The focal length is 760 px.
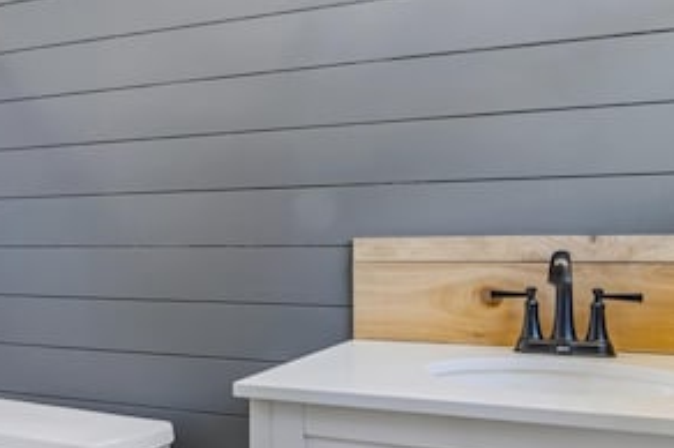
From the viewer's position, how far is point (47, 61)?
1874mm

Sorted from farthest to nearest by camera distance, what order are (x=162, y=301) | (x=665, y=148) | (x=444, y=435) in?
(x=162, y=301), (x=665, y=148), (x=444, y=435)

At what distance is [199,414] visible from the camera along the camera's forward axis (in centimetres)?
168

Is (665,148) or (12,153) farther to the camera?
(12,153)

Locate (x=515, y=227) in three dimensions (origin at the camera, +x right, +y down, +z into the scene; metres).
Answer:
(0.34, 0.01, 1.49)

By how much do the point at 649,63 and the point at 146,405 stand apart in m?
1.27

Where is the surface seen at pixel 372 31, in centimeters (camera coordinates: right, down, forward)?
(7, -39, 160)

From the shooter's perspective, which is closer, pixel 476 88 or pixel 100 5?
pixel 476 88

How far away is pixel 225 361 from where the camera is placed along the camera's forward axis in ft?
5.47

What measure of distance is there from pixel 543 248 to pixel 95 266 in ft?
3.38

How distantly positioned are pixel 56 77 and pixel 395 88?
863 mm

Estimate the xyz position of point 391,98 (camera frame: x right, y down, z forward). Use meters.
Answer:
(0.11, -0.25, 1.58)

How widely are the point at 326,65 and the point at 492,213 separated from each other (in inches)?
18.3

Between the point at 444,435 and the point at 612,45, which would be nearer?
the point at 444,435

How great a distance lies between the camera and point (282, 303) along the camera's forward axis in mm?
1627

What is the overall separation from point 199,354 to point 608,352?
2.82ft

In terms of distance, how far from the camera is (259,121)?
1671 mm

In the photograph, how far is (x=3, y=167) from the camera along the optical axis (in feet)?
6.25

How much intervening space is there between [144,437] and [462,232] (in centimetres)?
77

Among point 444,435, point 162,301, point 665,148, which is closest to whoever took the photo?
point 444,435

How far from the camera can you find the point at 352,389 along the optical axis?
1.03m

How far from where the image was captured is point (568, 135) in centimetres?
147

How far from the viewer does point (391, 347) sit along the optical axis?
146cm
